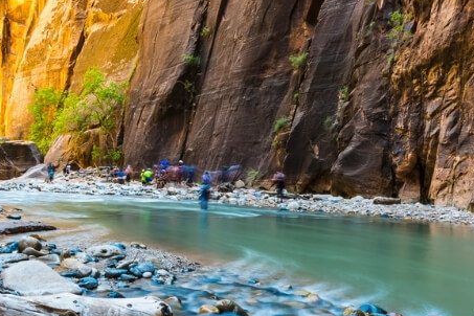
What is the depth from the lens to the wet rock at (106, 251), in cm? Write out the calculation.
Edges: (85, 253), (123, 250)
Physical span across the view ≈ 37.8 cm
Span in the image = √((123 − 85)² + (253 − 250)²) = 38 px
Focal length ≈ 550 px
Depth = focal length × physical span / span in the image = 550 × 37.8 / 38 = 547.1 cm
